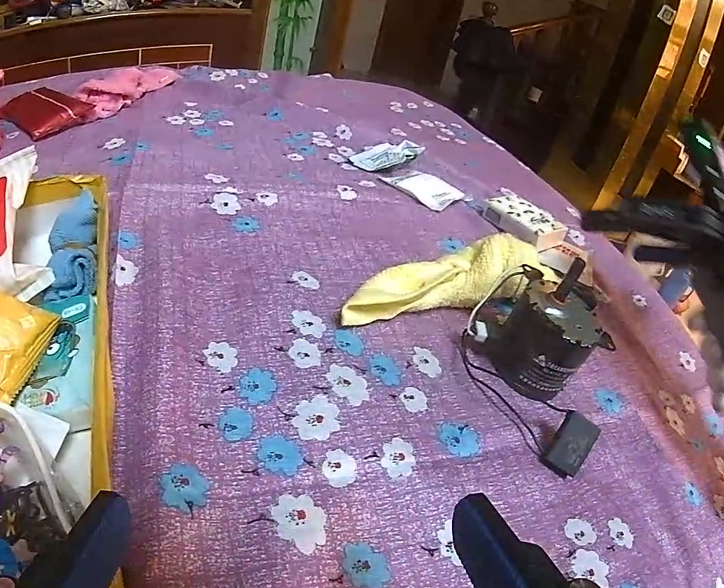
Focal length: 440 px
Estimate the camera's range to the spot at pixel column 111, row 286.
23.6 centimetres
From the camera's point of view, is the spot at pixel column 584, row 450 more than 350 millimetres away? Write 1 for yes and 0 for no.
0
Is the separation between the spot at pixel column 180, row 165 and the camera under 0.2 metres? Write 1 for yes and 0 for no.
0
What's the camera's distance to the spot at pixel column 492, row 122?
310.7 centimetres
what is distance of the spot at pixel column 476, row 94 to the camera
314.0 centimetres
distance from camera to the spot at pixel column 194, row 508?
15.2 centimetres
